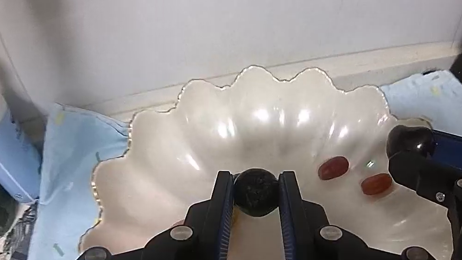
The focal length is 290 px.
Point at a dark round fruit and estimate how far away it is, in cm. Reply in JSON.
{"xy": [254, 188], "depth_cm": 11.8}
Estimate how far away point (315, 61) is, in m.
0.32
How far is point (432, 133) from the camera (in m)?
0.14
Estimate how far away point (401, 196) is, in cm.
22.0
